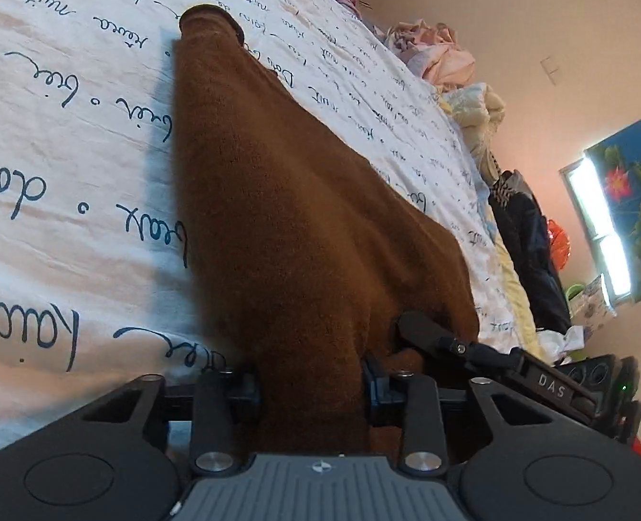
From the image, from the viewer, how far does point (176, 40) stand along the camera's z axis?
200 millimetres

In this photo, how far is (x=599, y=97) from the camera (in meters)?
1.463

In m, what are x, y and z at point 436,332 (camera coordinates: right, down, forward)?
(0.063, 0.039, 0.185)

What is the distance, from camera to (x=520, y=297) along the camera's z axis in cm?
61.7

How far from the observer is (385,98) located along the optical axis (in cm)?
50.0

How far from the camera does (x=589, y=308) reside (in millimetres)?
1882

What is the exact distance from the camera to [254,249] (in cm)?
12.5

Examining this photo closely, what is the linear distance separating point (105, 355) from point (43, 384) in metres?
0.026

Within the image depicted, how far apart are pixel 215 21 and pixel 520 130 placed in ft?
7.080

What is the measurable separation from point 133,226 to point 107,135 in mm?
49

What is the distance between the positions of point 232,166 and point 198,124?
0.032 m

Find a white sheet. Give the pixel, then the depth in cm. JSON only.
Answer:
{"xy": [39, 155], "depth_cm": 10.6}

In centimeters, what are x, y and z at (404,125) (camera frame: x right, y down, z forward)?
(13.1, -21.1, 51.7)

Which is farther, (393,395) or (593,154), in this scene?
(593,154)

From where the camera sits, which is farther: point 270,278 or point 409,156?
point 409,156

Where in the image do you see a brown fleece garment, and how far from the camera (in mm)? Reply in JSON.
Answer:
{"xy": [287, 203], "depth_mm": 136}

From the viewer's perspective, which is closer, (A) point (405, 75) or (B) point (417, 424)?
(B) point (417, 424)

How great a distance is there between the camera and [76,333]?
9.7cm

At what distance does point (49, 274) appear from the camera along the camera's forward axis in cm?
9.8
